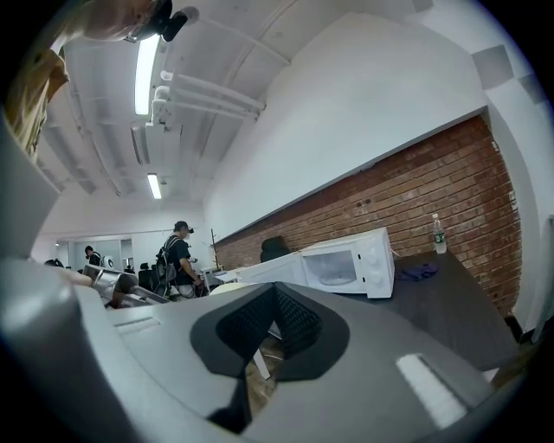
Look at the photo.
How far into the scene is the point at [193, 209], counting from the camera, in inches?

170.6 inches

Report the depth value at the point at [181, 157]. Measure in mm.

2428 millimeters

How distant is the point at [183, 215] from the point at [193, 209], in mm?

421 millimeters

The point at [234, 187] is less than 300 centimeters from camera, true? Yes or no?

Yes

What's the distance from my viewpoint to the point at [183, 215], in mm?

4079 millimeters

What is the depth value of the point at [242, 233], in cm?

240.4 centimeters

